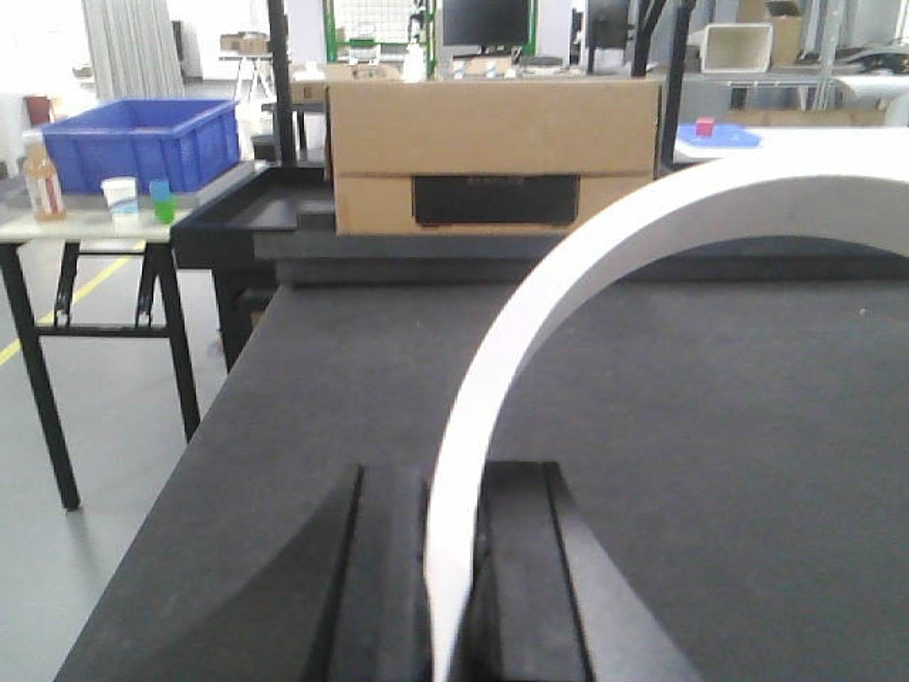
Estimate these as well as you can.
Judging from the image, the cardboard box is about 0.5 meters long.
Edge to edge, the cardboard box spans 0.2 meters.
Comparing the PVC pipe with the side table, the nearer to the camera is the PVC pipe.
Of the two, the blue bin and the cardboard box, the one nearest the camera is the cardboard box.
